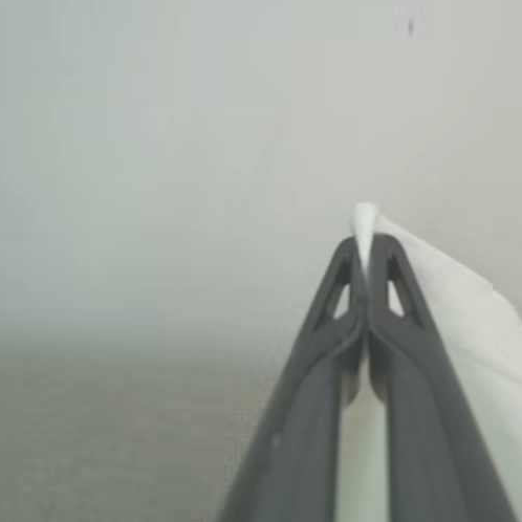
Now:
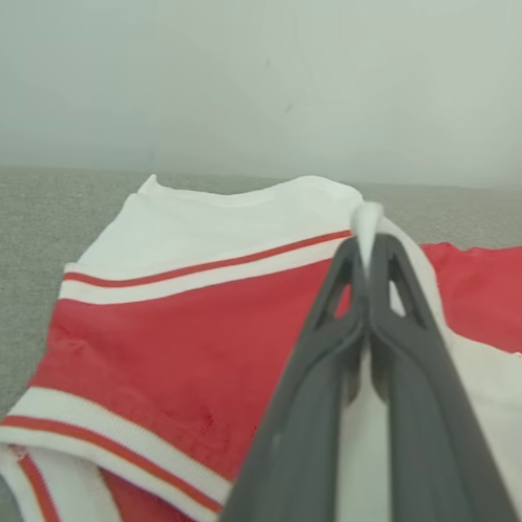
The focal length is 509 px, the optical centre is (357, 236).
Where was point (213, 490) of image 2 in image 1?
out of view
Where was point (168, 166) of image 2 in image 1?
hidden
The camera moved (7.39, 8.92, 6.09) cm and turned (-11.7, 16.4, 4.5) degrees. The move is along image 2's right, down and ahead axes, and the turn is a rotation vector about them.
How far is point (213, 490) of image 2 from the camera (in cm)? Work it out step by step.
Same point in image 1: out of view, so can't triangulate
Depth by eye ≈ 15.9 cm
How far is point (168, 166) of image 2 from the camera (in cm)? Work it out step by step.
Same point in image 1: hidden, so can't triangulate
Depth by eye ≈ 49.1 cm
